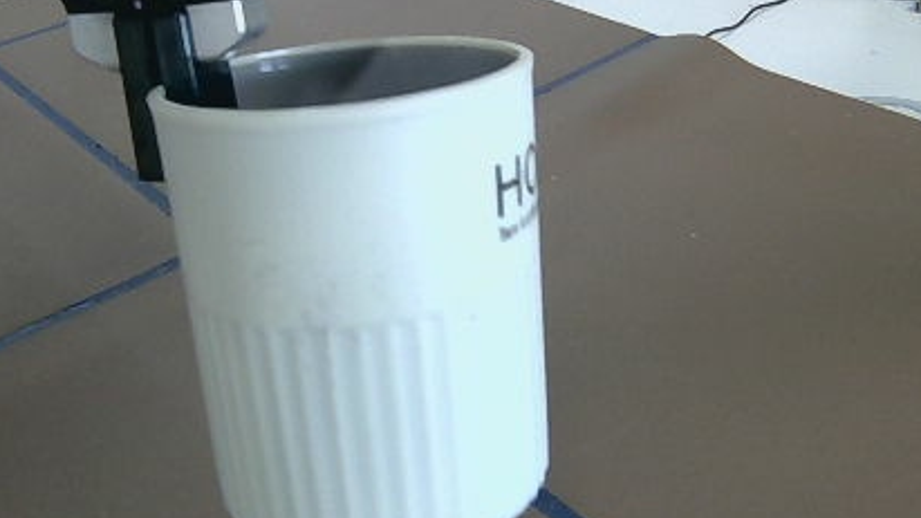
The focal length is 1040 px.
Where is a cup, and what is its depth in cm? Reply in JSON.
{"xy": [355, 209], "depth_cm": 21.4}
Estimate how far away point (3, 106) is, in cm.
78.0
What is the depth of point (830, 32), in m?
1.047
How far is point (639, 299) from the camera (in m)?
0.532
